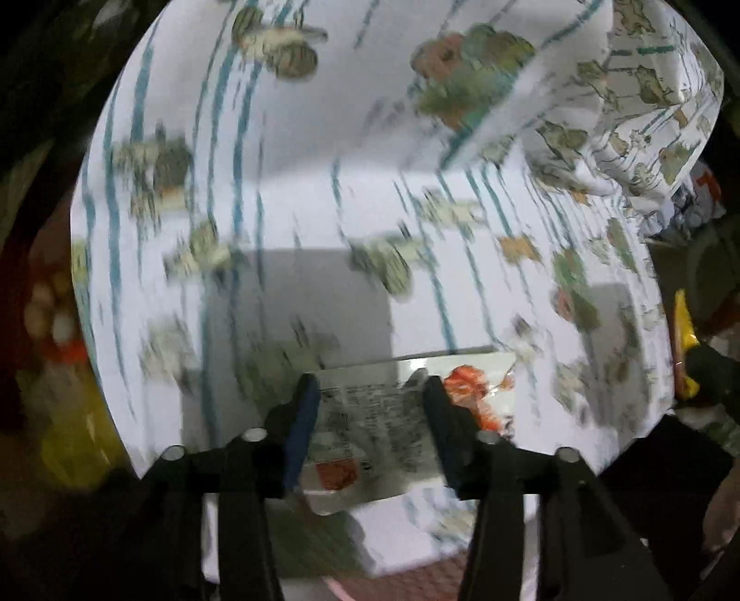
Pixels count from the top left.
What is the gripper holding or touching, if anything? The gripper's fingers are at a flat, shiny packet with reddish-orange pictures on it.
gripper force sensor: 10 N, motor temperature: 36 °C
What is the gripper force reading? 10 N
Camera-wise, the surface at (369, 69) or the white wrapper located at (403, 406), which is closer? The surface at (369, 69), by the look of it.
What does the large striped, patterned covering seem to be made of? It seems to be made of fabric.
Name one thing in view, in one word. Cloth
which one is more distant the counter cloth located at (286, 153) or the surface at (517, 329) The surface at (517, 329) is further away.
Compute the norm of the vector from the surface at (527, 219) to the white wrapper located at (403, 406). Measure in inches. It comes to 6.9 inches.
